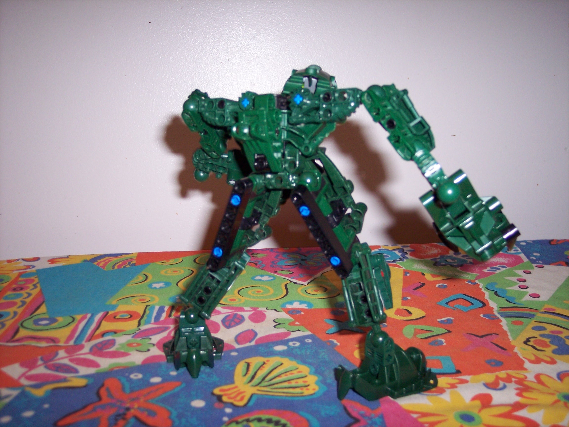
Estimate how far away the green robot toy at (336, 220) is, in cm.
36.1
